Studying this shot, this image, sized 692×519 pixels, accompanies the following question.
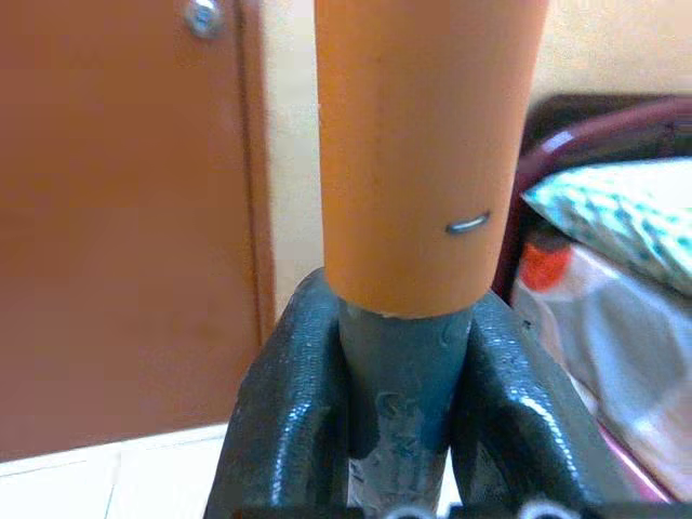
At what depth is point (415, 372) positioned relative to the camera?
0.205ft

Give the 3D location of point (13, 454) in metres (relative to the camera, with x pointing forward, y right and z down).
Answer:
(0.980, -0.757, 0.446)

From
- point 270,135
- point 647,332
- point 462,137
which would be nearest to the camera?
point 462,137

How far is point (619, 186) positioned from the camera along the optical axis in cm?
71.2

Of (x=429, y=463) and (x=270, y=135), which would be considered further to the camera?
(x=270, y=135)

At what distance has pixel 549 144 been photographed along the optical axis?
84.1 centimetres

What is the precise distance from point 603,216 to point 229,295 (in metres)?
0.730

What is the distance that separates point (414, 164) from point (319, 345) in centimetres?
3.0

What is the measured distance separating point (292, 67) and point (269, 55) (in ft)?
0.144

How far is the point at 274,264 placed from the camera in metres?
0.940

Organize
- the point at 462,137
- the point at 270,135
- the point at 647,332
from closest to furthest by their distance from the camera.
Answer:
the point at 462,137 → the point at 647,332 → the point at 270,135

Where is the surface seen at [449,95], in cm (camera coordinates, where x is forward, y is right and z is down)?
(5.3, 1.2, -2.0)

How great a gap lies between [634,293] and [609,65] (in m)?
0.544

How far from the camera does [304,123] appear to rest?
0.837 meters

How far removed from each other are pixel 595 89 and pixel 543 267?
428mm

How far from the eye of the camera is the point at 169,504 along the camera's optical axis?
0.890m

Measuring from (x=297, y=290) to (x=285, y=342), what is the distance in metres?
0.015

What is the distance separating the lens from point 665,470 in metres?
0.595

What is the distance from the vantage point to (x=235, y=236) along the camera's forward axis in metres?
0.898

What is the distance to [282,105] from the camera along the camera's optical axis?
81.5 cm

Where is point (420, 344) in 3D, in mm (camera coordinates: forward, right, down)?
(60, 10, 12)

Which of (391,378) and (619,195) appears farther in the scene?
(619,195)
